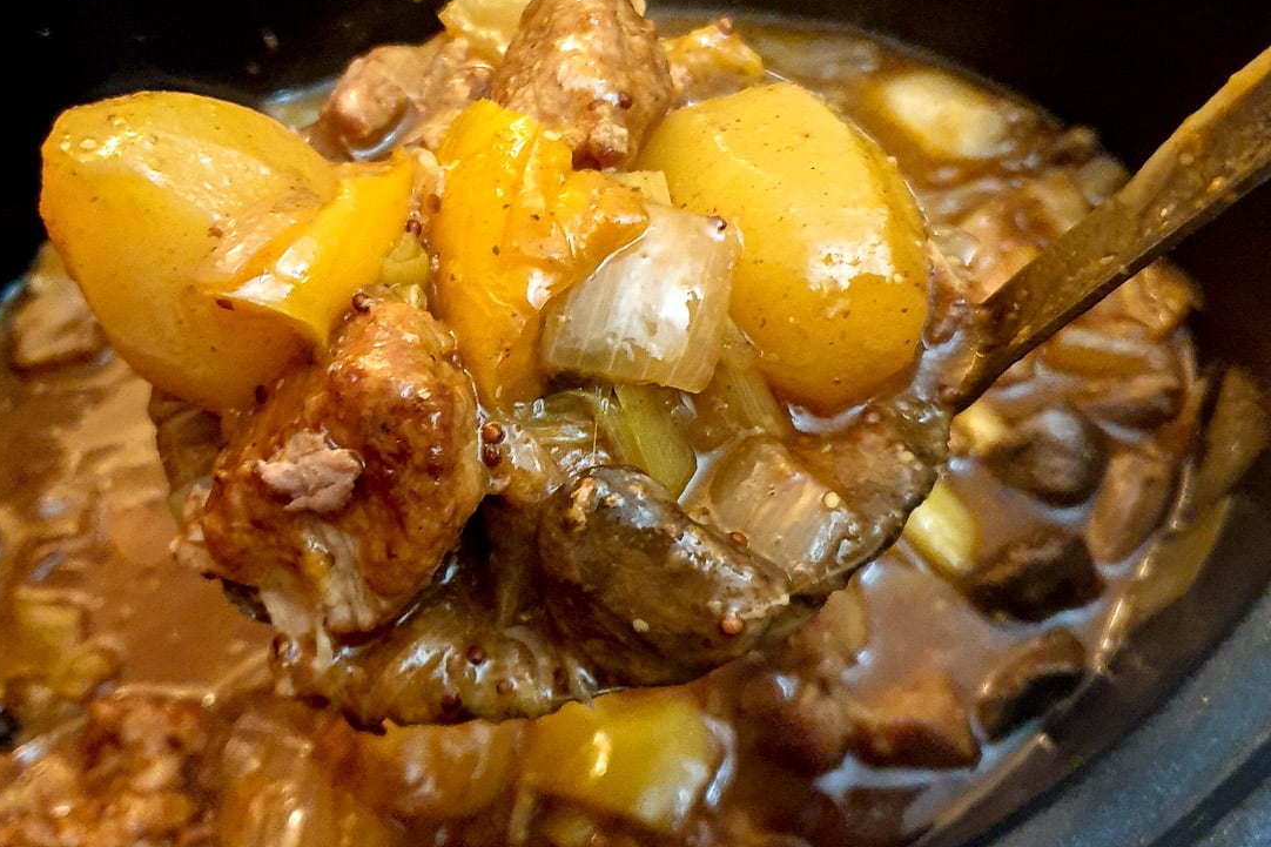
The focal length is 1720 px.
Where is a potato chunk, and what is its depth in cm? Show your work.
Position in the image: (209, 234)
Edge pixels: (44, 173), (354, 288)
Apparent size = √((354 − 44)² + (288 − 173)²) = 331 px
True size ≈ 3.9 cm
Depth = focal length × true size ÷ apparent size = 1720 × 3.9 ÷ 331 = 20.3 cm
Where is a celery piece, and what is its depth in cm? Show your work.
Position in the image: (747, 387)
Edge pixels: (723, 329), (772, 436)
Apparent size = √((772 − 723)² + (436 − 329)²) = 118 px
True size ≈ 1.4 cm
Depth = focal length × true size ÷ apparent size = 1720 × 1.4 ÷ 118 = 20.4 cm
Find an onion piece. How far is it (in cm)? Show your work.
Position in the image: (650, 307)
Edge pixels: (552, 370), (737, 236)
Apparent size = √((737 − 552)² + (370 − 236)²) = 228 px
True size ≈ 2.6 cm
Depth = focal length × true size ÷ apparent size = 1720 × 2.6 ÷ 228 = 19.6 cm
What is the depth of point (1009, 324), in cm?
21.7
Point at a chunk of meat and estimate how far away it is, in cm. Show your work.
Position in the image: (347, 478)
Edge pixels: (268, 611), (439, 325)
Apparent size = √((439 − 268)² + (611 − 325)²) = 333 px
True size ≈ 3.6 cm
Depth = focal length × true size ÷ apparent size = 1720 × 3.6 ÷ 333 = 18.6 cm
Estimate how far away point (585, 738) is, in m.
0.219
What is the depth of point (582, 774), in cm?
21.8
